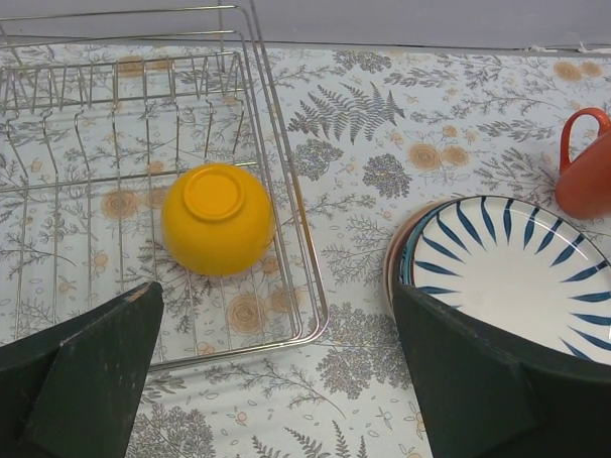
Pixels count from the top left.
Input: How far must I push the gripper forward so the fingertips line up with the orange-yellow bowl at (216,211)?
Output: 15.2 cm
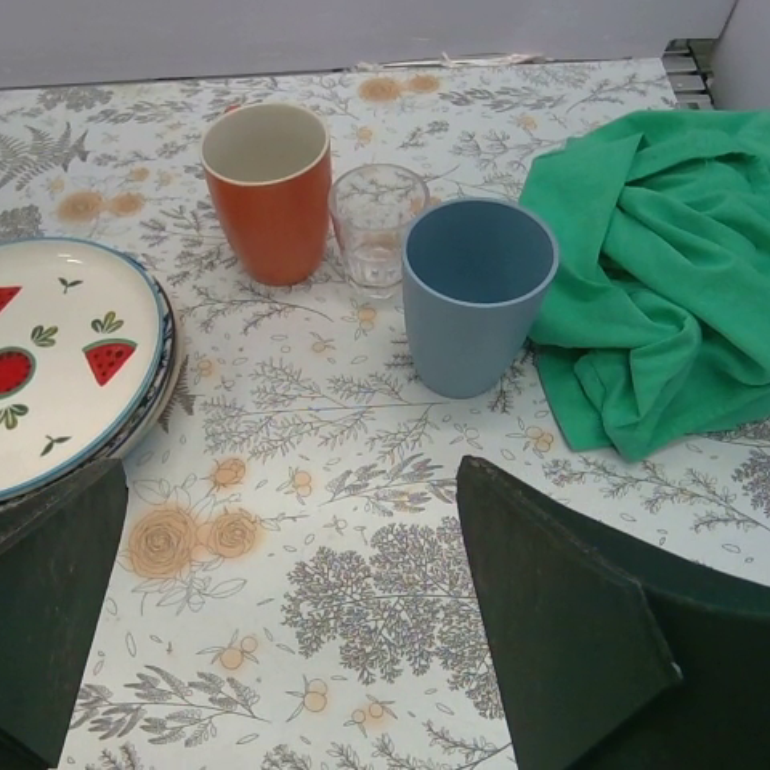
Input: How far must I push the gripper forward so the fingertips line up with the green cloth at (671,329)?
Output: 15.2 cm
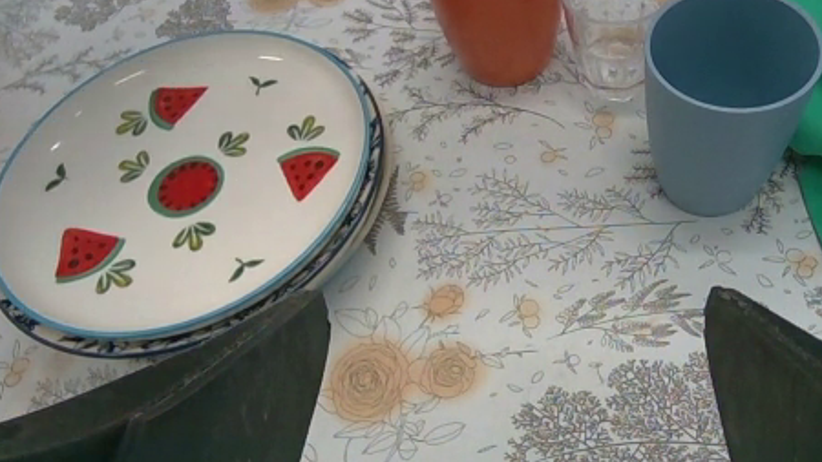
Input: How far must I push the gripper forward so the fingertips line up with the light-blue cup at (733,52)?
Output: 21.1 cm
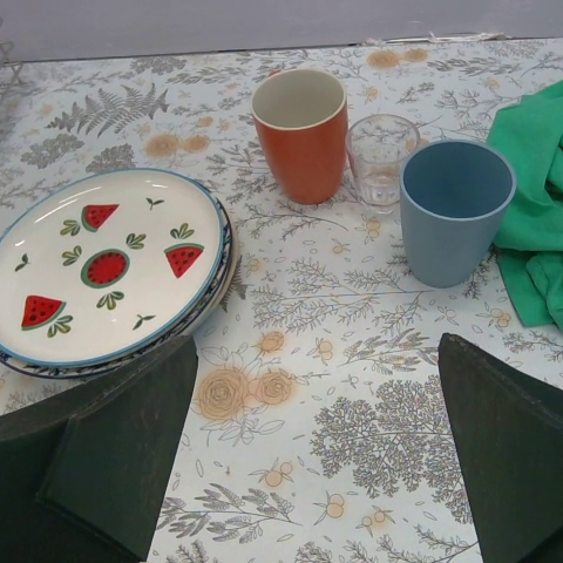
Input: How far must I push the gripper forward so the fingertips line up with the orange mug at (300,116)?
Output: 31.4 cm
